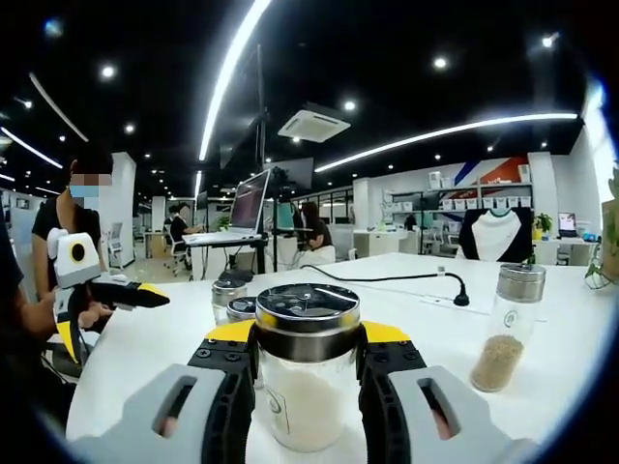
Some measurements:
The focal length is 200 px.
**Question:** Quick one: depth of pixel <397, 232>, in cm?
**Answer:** Depth: 346.0cm.

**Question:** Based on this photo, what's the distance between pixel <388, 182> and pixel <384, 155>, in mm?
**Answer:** roughly 900mm

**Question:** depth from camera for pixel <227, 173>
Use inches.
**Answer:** Depth: 208.2in.

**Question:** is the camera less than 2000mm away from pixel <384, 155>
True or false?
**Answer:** False

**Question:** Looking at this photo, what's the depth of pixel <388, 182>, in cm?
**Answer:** I'd estimate 541.1cm.

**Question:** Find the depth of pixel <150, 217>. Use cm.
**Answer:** 499.2cm from the camera.

